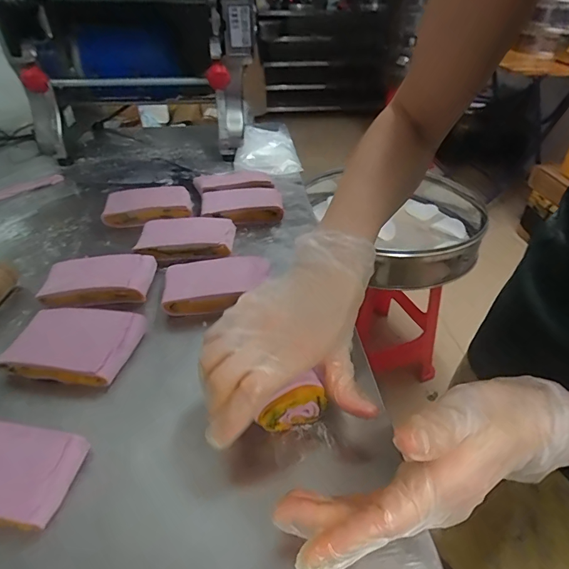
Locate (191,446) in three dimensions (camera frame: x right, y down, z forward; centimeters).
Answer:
(-7.1, 12.3, 30.9)

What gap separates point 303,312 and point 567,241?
14.68 inches

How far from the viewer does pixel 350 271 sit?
0.308m

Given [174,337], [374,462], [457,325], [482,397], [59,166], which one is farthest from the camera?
[457,325]

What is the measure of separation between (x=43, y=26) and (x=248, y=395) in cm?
69.6

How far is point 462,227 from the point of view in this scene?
3.630 ft

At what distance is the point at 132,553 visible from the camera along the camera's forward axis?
0.255m

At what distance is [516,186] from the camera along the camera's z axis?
206.7 centimetres

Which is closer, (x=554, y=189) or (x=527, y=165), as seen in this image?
(x=554, y=189)

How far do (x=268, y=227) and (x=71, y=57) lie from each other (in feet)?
1.624

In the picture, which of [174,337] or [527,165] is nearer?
[174,337]

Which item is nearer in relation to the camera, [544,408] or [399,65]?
[544,408]

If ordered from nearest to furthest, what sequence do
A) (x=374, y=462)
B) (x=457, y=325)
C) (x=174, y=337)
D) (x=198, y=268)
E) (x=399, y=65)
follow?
1. (x=374, y=462)
2. (x=174, y=337)
3. (x=198, y=268)
4. (x=457, y=325)
5. (x=399, y=65)

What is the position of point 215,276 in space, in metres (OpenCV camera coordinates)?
(-0.073, -0.008, 0.429)

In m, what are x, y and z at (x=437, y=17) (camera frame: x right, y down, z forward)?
(0.125, -0.218, 0.335)

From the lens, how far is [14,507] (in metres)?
0.246

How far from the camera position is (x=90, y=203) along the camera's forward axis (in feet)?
1.960

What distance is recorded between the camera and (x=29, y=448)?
0.271 metres

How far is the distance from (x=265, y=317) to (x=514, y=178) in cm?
221.2

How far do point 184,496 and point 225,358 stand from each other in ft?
0.339

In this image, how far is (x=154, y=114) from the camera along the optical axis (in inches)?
48.12

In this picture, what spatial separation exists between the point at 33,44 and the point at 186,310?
527mm

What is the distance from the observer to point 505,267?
202.9 centimetres
